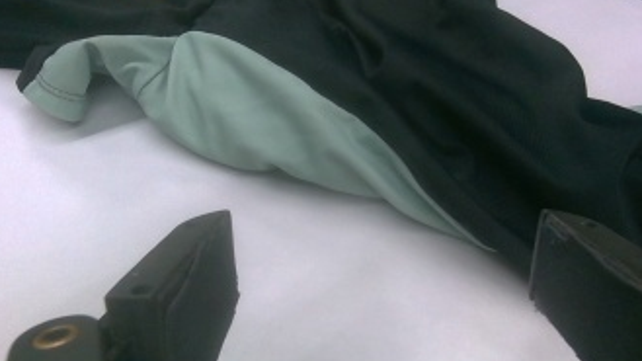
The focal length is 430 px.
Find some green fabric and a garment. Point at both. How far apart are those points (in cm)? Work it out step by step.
Green fabric: pixel (237, 108), depth ≈ 20.0 cm
Garment: pixel (457, 88), depth ≈ 20.9 cm
Difference across the image ≈ 10.7 cm
Depth difference = 20.9 − 20.0 = 0.9 cm
Total distance = √(difference across the image² + depth difference²) = √(10.7² + 0.9²) = 10.7 cm
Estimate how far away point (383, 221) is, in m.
0.202
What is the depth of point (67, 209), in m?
0.184
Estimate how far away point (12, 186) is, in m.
0.188
